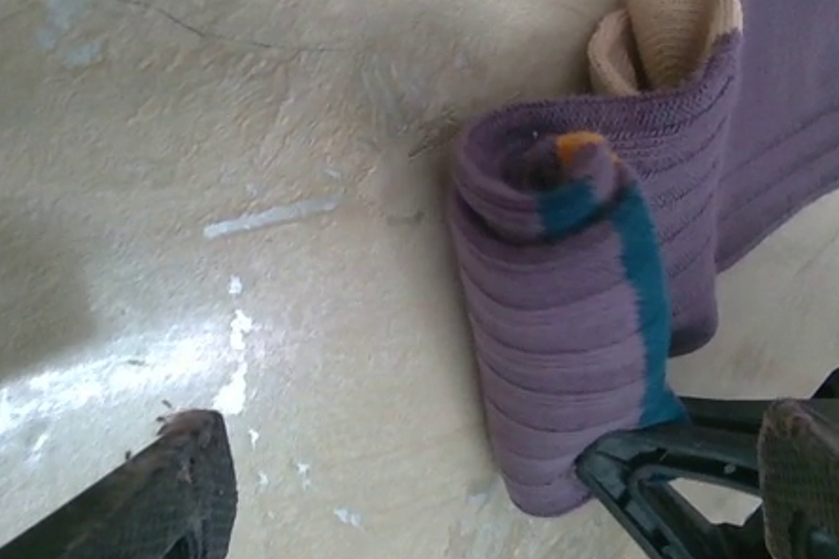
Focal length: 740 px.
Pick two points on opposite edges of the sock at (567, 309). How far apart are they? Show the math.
Physical size ≈ 3.9 cm
Endpoints: (473, 327), (666, 291)
Size in the image = sqrt((666 - 473)^2 + (327 - 291)^2) = 196 px
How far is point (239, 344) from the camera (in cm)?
12.6
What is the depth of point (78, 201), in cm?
10.3
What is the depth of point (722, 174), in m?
0.218
